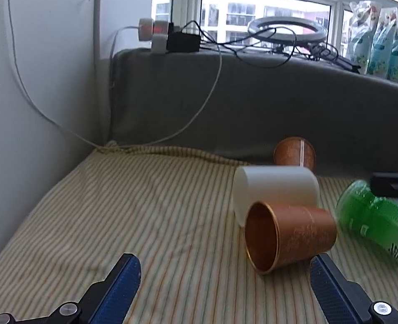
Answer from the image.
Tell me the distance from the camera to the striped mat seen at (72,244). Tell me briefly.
Depth: 27.3 cm.
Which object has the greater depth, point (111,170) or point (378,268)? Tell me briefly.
Point (111,170) is further away.
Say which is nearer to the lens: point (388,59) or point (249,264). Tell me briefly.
Point (249,264) is in front.
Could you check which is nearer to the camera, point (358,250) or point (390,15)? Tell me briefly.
The nearer one is point (358,250).
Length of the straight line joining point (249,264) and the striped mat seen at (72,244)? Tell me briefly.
21.0 cm
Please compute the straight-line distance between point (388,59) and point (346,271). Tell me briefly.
Roughly 60.7 cm.
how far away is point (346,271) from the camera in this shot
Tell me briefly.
Point (346,271) sits about 23.4 cm away.
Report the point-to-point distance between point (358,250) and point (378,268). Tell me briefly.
3.8 cm or so.
